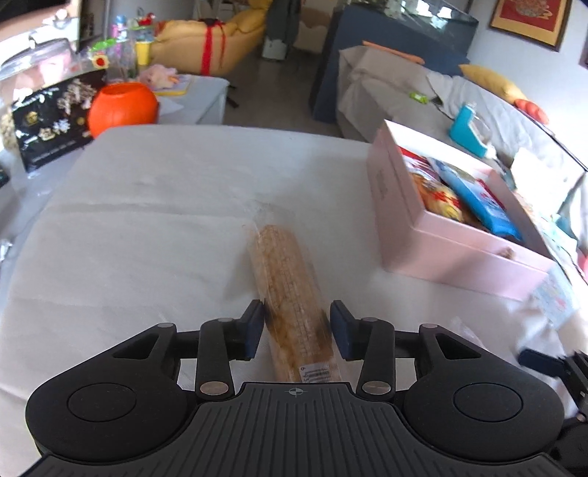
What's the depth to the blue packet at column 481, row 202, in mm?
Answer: 247 mm
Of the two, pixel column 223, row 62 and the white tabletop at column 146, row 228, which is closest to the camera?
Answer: the white tabletop at column 146, row 228
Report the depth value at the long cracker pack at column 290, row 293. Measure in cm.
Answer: 14.1 cm
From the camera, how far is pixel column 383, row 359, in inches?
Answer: 2.9 in
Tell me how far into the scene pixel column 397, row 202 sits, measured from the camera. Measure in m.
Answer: 0.227 m
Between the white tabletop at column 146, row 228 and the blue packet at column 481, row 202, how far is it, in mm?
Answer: 327 mm
